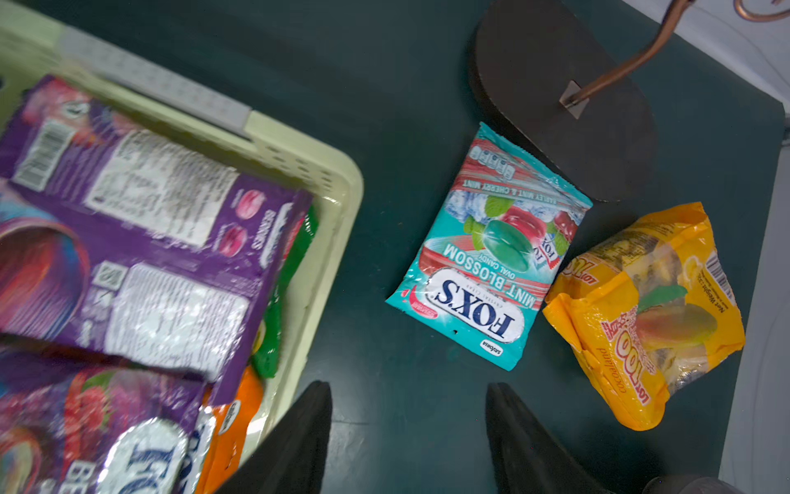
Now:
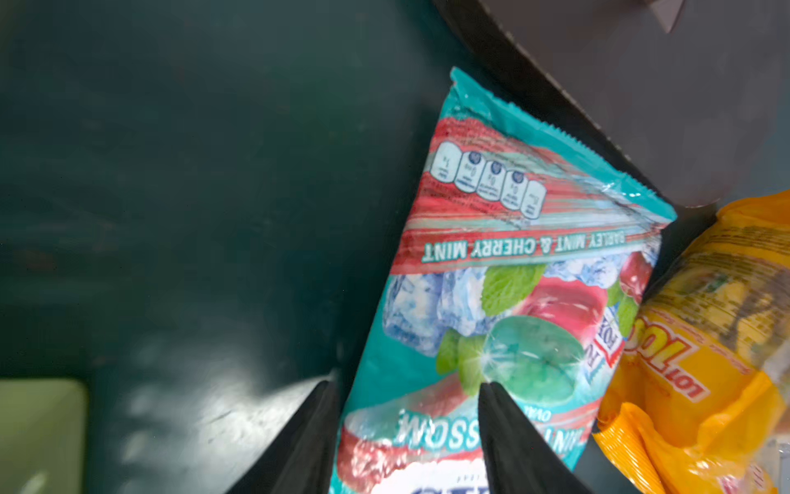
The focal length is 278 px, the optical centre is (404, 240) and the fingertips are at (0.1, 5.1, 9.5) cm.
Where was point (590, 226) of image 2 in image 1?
[536, 190]
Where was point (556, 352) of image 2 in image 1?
[518, 244]
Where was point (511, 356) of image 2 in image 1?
[496, 238]
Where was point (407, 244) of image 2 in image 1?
[458, 179]
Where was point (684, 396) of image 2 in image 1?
[586, 283]
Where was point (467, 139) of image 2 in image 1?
[484, 146]
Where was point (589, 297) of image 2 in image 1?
[535, 222]
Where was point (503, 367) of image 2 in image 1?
[492, 242]
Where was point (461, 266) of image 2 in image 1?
[477, 192]
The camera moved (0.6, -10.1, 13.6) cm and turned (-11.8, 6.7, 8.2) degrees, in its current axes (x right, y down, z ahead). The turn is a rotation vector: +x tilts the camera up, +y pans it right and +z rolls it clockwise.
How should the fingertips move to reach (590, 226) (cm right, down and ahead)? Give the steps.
Same point in image 1: (536, 190)
Lens distortion: small
Without the rotation = (536, 190) rotated by (11.8, -6.7, -8.2) degrees = (493, 115)
Parallax in y = 115 - 226 = -111 px
Pixels from centre = 115 - 240 = -125 px
Depth = (focal length · move down - pixels from centre · move ahead) / parallax = (278 · (-10.1) - (-125) · 13.6) / (-111) = (-2807.8 - (-1700)) / (-111) = -1107.8 / (-111) = 10.0 cm
Right of the camera = (x - centre x) · depth / focal length = (590 - 404) · 10.0 / 278 = 6.7 cm
Down from the camera = (y - centre y) · depth / focal length = (226 - 240) · 10.0 / 278 = -0.5 cm
Offset = (right, down, depth) - fingertips = (6.7, -0.5, 10.0) - (0.1, 5.1, 9.5) = (6.6, -5.6, 0.5) cm
Between the fingers? no
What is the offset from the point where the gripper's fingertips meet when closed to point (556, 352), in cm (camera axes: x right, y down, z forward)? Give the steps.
Same point in image 1: (518, 244)
Lens distortion: small
Without the rotation = (518, 244) rotated by (11.8, -6.7, -8.2) degrees = (479, 173)
Parallax in y = 173 - 352 = -179 px
Pixels from centre = 173 - 240 = -67 px
Depth = (focal length · move down - pixels from centre · move ahead) / parallax = (278 · (-10.1) - (-67) · 13.6) / (-179) = (-2807.8 - (-911.2)) / (-179) = -1896.6 / (-179) = 10.6 cm
Right of the camera ≈ 5.8 cm
Down from the camera ≈ 4.0 cm
Offset = (right, down, depth) - fingertips = (5.8, 4.0, 10.6) - (0.1, 5.1, 9.5) = (5.7, -1.1, 1.1) cm
Between the fingers? no
